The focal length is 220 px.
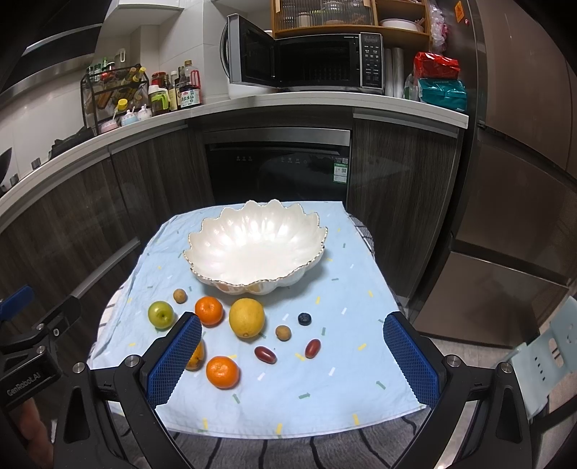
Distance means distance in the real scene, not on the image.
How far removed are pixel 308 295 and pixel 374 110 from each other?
1.704 feet

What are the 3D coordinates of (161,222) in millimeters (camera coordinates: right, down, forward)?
(-508, -104, 756)

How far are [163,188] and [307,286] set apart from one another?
677 millimetres

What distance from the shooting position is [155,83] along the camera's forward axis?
0.733 meters

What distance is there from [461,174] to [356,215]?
14.99 inches

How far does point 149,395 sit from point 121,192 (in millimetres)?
756

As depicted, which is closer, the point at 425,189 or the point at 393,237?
the point at 425,189

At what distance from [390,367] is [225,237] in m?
0.426

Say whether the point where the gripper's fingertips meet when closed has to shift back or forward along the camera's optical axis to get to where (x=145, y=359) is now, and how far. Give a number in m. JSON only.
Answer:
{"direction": "back", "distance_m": 0.065}

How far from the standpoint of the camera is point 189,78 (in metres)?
0.694

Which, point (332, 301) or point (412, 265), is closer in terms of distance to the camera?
point (332, 301)

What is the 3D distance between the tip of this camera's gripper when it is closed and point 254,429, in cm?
20.3

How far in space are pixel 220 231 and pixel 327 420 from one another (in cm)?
43.6

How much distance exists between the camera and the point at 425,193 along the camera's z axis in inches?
22.52

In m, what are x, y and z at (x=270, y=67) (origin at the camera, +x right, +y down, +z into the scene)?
(-0.080, -0.688, 0.636)

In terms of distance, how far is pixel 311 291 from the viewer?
1.279 ft

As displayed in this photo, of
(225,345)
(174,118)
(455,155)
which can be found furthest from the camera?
(174,118)

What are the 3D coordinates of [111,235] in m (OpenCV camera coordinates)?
(-0.596, -0.043, 0.559)

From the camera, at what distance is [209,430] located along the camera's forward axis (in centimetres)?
19.5

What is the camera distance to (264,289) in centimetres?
34.2

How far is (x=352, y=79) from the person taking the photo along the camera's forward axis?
626mm

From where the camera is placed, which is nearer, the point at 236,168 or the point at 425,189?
the point at 425,189

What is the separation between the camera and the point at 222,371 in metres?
0.242

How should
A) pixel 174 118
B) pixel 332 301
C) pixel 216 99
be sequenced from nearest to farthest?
pixel 332 301 < pixel 174 118 < pixel 216 99

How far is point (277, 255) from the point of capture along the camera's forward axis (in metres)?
0.468

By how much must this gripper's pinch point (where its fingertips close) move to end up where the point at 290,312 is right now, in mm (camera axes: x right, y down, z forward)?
(-2, 68, 226)

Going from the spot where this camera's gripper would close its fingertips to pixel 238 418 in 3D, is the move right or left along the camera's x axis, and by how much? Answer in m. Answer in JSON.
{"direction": "left", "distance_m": 0.068}
